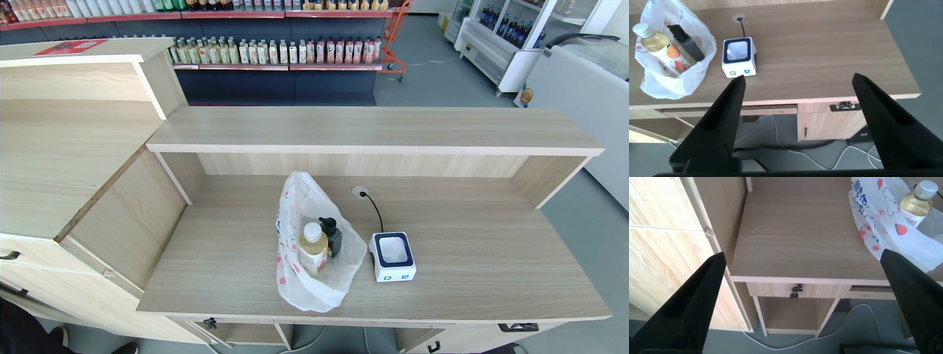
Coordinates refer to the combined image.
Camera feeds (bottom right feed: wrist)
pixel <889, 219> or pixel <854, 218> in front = pixel <889, 219>
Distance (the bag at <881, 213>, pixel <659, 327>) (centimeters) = 47
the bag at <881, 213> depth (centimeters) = 45
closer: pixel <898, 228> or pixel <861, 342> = pixel <898, 228>
